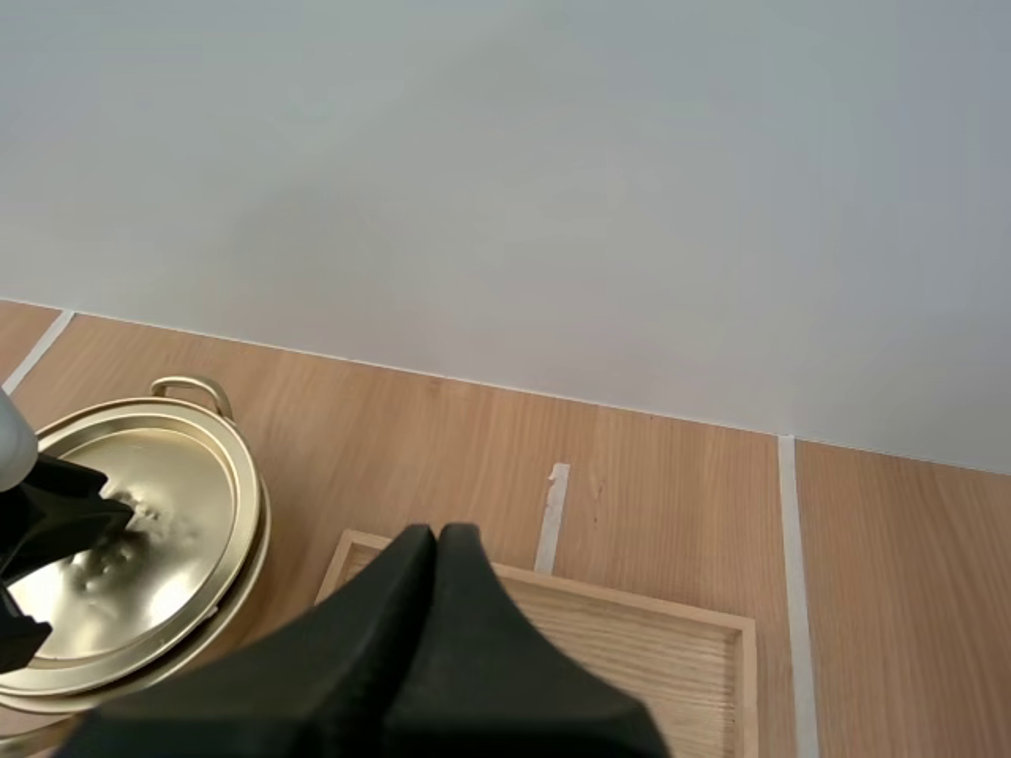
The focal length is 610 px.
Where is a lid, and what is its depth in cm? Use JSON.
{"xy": [120, 600], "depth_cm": 31.9}
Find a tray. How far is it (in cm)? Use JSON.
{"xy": [686, 659], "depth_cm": 36.2}
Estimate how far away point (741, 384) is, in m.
0.43
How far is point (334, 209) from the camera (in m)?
0.38
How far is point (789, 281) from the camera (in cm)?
35.0
